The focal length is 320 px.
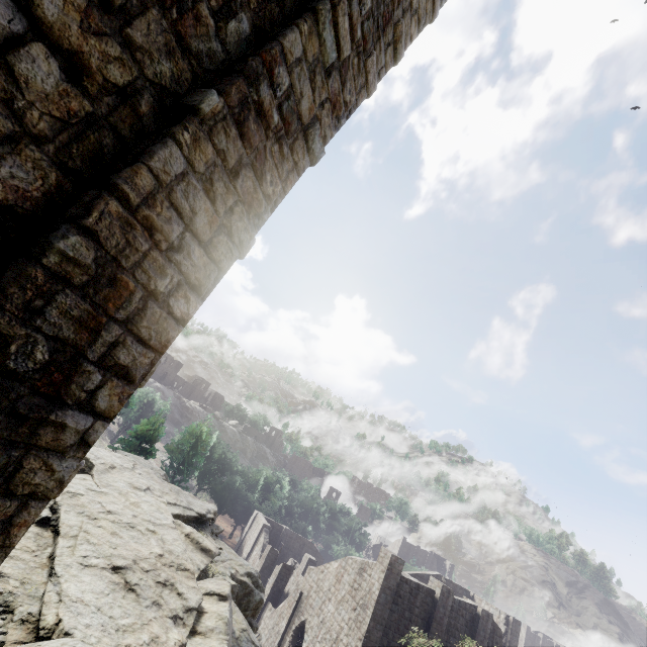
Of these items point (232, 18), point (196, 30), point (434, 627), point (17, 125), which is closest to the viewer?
point (17, 125)

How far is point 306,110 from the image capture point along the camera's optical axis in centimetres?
381

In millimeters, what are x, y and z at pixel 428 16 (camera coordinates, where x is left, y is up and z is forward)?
(-1837, 5387, 5680)

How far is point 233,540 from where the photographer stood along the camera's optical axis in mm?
55562

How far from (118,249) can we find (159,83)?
4.56ft

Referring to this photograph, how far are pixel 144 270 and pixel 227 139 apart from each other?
143cm

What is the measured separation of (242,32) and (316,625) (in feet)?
113

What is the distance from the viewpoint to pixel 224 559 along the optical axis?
1234cm

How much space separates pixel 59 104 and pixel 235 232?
1575 mm

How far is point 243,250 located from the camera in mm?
3559

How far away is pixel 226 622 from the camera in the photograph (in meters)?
6.91

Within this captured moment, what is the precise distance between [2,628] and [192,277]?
630 cm

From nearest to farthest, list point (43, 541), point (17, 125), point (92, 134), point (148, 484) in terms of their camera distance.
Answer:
point (17, 125)
point (92, 134)
point (43, 541)
point (148, 484)

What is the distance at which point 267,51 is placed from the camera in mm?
3100

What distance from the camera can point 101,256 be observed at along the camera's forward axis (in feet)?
7.57

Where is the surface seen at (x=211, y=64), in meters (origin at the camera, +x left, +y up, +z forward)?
(1.01, 2.34, 2.91)

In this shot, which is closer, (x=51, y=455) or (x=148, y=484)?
(x=51, y=455)

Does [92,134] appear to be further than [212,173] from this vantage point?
No

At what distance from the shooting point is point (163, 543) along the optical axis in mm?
8109

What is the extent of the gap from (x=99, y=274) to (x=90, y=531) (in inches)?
303

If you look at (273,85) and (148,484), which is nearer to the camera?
(273,85)

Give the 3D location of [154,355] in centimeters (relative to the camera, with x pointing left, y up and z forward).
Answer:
(154, -29, 294)

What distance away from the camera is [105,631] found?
5.06 meters
